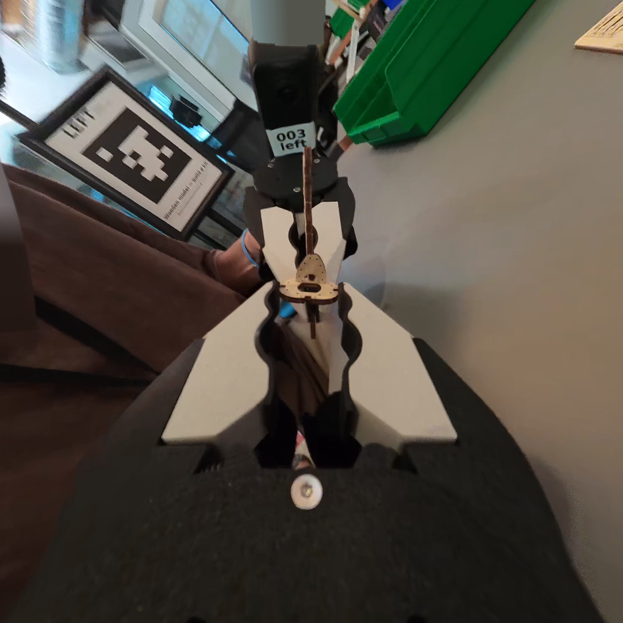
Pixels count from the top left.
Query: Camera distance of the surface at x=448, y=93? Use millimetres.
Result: Close to 352 millimetres.
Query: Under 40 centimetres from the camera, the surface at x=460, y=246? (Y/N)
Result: Y.
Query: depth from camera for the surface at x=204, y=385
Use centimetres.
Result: Roughly 7.6 centimetres from the viewpoint.
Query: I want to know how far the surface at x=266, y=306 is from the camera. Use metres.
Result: It's 0.111 metres away.
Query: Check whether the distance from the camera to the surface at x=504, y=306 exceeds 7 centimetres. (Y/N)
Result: Y.
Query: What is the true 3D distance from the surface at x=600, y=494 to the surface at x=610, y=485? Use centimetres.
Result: That's roughly 0.5 centimetres.
